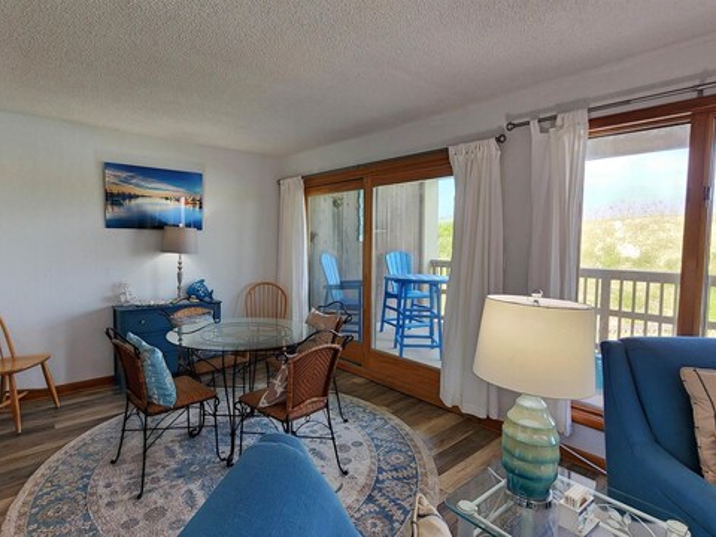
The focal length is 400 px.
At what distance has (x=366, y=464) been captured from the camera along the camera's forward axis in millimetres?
2505

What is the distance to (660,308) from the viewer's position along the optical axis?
2539 millimetres

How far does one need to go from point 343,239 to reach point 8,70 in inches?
117

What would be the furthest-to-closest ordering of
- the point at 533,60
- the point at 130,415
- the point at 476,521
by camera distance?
1. the point at 130,415
2. the point at 533,60
3. the point at 476,521

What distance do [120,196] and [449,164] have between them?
299 centimetres

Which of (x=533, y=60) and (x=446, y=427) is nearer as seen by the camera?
(x=533, y=60)

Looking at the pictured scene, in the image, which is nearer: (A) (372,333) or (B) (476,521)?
(B) (476,521)

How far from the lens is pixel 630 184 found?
103 inches

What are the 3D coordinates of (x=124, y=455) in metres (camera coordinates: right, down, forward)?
(-1.47, 1.18, 2.44)

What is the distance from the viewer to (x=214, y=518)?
0.64 meters

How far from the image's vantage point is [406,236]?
3825 mm

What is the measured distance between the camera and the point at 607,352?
1886 millimetres

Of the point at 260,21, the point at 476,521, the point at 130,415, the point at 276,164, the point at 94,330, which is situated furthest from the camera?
the point at 276,164

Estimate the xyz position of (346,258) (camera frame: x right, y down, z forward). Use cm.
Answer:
(-13, -10, 434)

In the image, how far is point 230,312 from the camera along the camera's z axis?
178 inches

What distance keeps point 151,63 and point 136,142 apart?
1752 millimetres

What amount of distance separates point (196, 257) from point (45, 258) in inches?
52.0

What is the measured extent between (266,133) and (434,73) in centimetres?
182

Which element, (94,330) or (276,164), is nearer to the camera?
(94,330)

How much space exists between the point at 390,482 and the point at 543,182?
82.1 inches

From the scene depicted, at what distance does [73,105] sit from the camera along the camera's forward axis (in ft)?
9.54

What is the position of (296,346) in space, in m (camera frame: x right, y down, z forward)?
(-0.43, 0.53, 2.71)

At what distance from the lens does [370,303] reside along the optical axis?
13.3 feet
